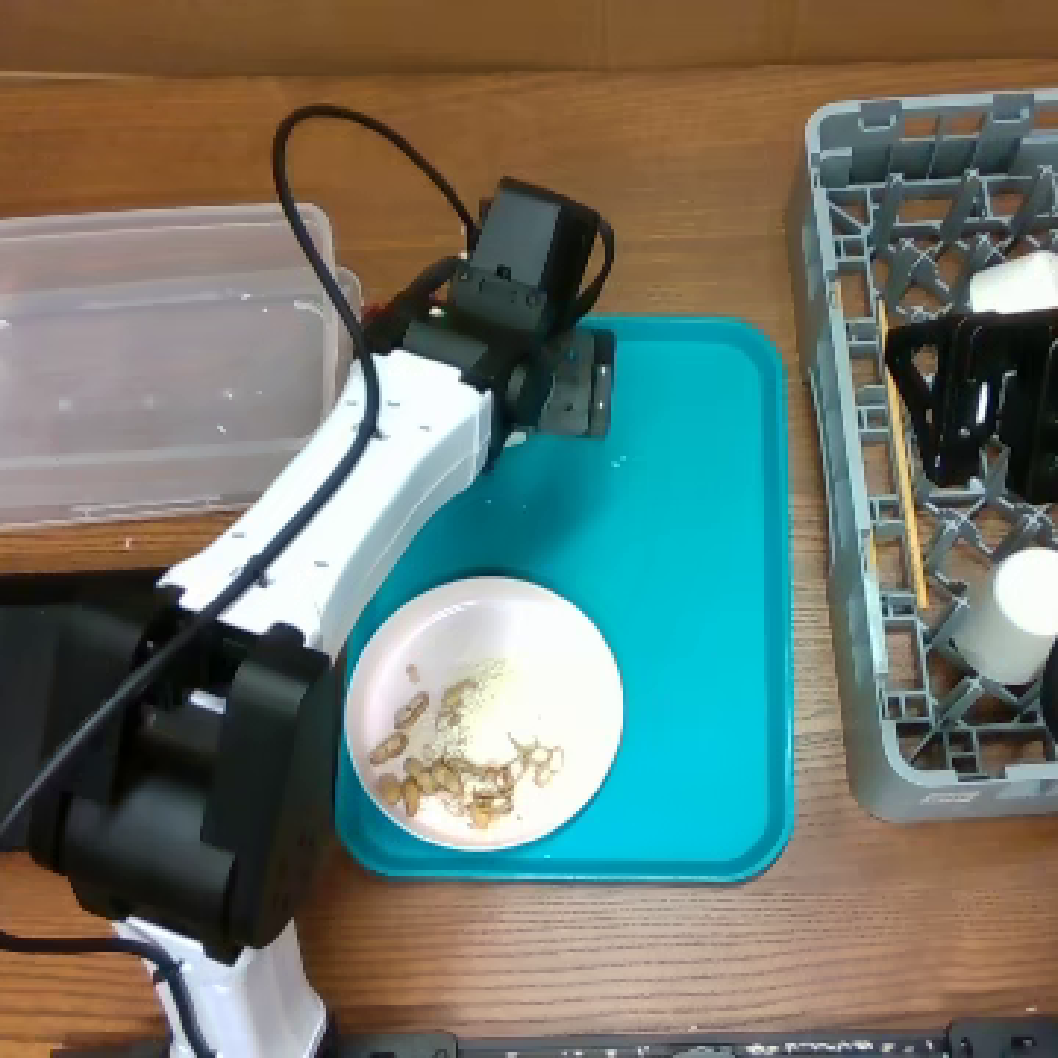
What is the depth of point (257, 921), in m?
0.479
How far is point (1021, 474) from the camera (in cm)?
49.4
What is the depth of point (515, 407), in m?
0.630
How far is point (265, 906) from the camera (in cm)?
48.4
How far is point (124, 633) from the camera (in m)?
0.461
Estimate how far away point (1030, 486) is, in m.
0.492
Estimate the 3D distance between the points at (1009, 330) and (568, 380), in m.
0.360
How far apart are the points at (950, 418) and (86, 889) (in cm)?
36.5
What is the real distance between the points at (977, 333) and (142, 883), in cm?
35.8
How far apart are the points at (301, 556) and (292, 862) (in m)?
0.113
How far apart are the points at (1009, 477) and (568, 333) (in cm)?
36.0
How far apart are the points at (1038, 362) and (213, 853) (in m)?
0.340
